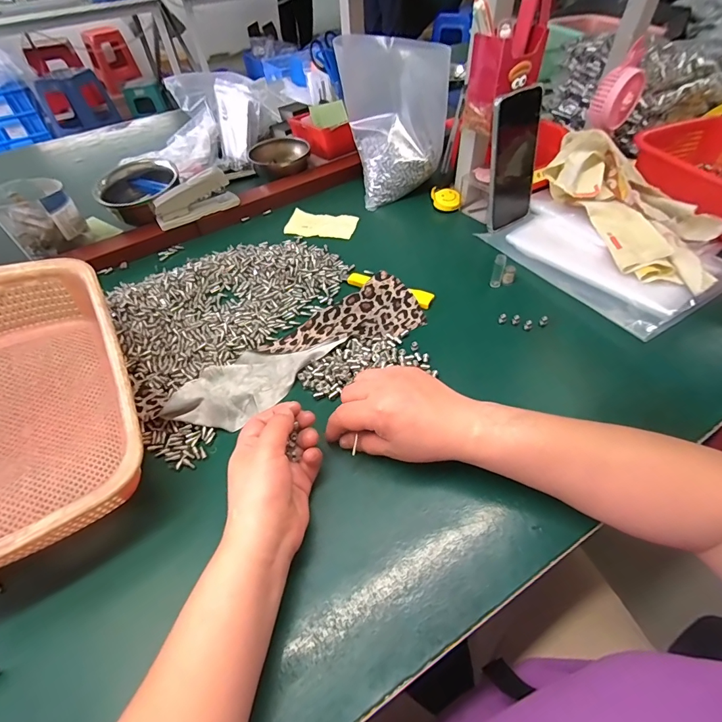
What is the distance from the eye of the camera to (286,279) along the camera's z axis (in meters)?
0.513

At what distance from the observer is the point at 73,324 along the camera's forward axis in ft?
1.464

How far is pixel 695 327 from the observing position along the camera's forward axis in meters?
0.423

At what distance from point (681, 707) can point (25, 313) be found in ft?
2.073

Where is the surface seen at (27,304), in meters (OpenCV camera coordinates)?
(-0.359, -0.061, 0.420)

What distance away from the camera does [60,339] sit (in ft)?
1.426

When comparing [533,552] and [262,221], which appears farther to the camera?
[262,221]

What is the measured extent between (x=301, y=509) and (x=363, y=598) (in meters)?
0.077

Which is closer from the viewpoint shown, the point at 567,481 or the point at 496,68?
the point at 567,481

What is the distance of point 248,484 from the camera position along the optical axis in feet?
0.891

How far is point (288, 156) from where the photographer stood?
2.336 ft

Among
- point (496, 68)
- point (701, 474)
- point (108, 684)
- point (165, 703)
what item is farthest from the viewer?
point (496, 68)

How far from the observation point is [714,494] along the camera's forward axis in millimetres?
258

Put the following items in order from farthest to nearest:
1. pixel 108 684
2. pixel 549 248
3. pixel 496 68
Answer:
1. pixel 549 248
2. pixel 496 68
3. pixel 108 684

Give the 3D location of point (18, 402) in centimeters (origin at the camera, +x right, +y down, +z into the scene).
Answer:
(-34.5, 4.2, 39.4)

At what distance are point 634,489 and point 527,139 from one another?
496mm

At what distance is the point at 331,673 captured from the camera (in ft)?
0.850

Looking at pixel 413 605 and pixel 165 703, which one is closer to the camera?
pixel 165 703

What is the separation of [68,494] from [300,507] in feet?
0.690

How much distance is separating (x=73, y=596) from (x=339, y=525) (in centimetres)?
22.2

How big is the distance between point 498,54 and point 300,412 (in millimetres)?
452

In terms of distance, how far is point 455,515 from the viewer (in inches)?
12.53

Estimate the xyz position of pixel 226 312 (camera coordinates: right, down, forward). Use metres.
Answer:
(-0.168, -0.061, 0.489)
